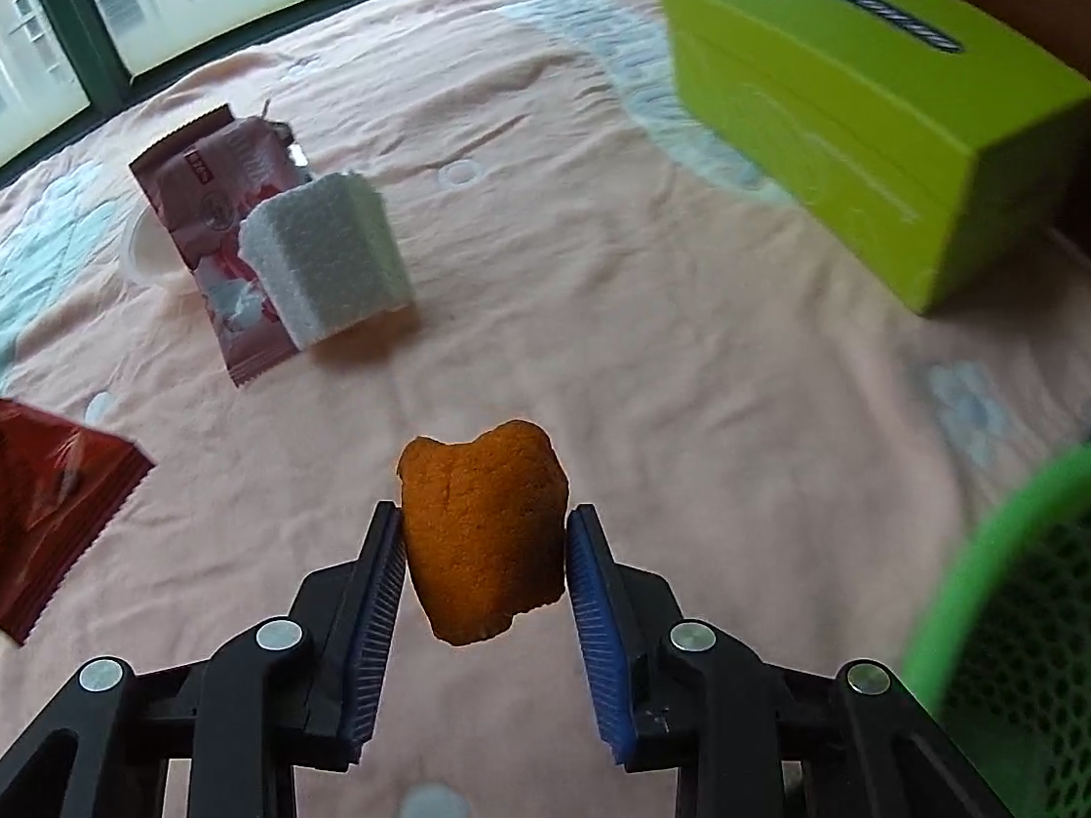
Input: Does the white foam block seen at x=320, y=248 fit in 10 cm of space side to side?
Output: Yes
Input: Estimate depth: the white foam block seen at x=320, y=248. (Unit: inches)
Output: Around 9.3 in
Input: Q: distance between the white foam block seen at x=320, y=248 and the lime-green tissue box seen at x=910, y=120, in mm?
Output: Around 236 mm
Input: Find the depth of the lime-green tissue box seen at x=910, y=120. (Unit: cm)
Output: Around 16.3 cm
